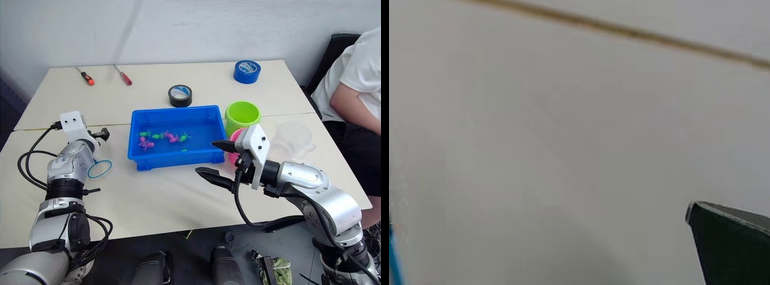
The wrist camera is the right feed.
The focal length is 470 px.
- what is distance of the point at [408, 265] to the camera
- It's about 109 millimetres away.
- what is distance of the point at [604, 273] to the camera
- It's about 117 millimetres away.
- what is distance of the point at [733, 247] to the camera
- It's about 87 millimetres away.
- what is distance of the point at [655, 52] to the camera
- It's about 178 millimetres away.
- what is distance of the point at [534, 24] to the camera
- It's about 170 millimetres away.
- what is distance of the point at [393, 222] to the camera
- It's about 113 millimetres away.
